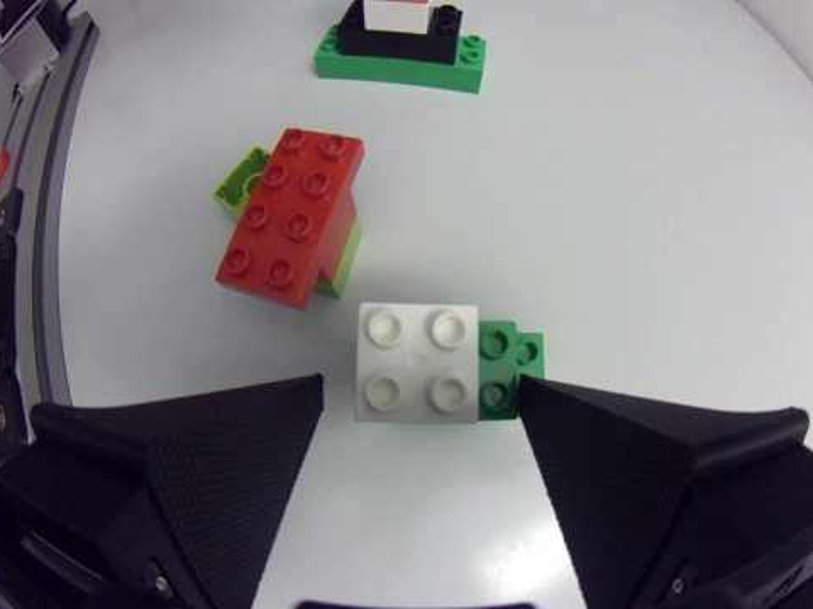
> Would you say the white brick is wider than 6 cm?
no
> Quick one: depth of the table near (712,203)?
18.8 cm
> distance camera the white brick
9.9 cm
